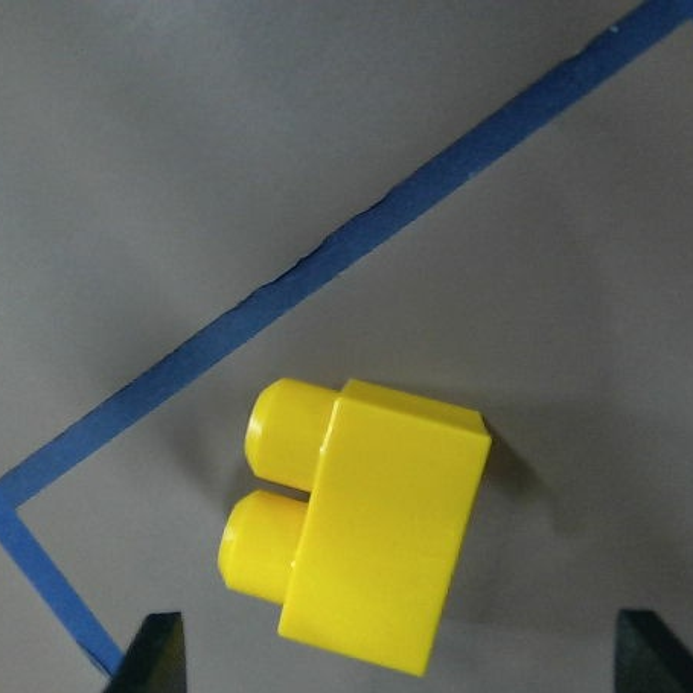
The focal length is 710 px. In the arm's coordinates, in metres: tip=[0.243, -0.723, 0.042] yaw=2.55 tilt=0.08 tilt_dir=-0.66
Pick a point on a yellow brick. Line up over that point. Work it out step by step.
Yellow brick: at (367, 524)
Where the gripper would land: (403, 604)
Error right in the image ≈ -0.008 m
Error up in the image ≈ 0.020 m
Image right, in the arm's axes = (cos(yaw), sin(yaw)) = (cos(2.55), sin(2.55)) = (-0.830, 0.558)
Image up, in the arm's axes = (-sin(yaw), cos(yaw)) = (-0.558, -0.830)
Move = error right × image right + error up × image up = -0.008 × (-0.830, 0.558) + 0.020 × (-0.558, -0.830) = (-0.005, -0.021) m
New position = tip + move = (0.243, -0.723) + (-0.005, -0.021) = (0.238, -0.744) m
Length of the move = √((-0.005)² + (-0.021)²) = 0.022 m
Lined up already (within 0.02 m)? 0.022 ≥ 0.02, so no
